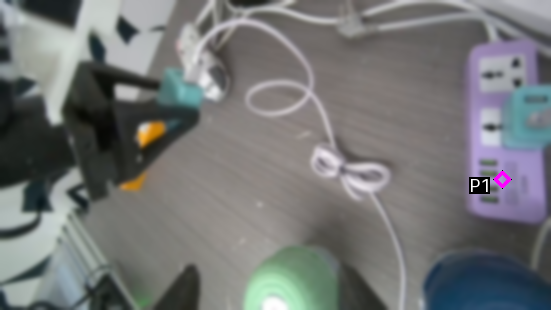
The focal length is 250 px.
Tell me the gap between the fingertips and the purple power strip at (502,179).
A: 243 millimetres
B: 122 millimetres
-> A
